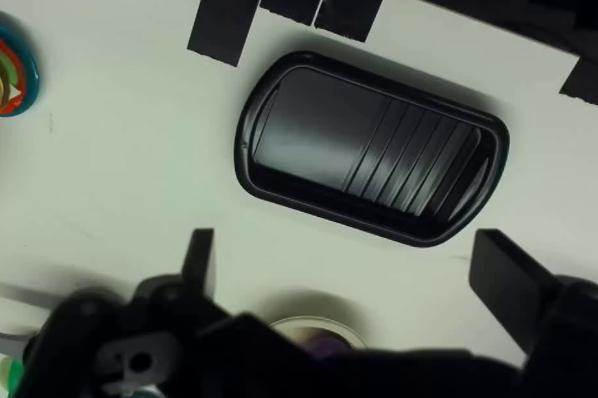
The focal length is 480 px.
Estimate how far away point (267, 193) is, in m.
0.49
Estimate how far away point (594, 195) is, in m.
0.49
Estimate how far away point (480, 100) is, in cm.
45.8
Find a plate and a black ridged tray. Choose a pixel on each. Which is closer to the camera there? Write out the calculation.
Plate: pixel (294, 325), depth ≈ 56.9 cm
Black ridged tray: pixel (372, 145), depth ≈ 47.8 cm
Compare the depths: 47.8 < 56.9
Closer: black ridged tray
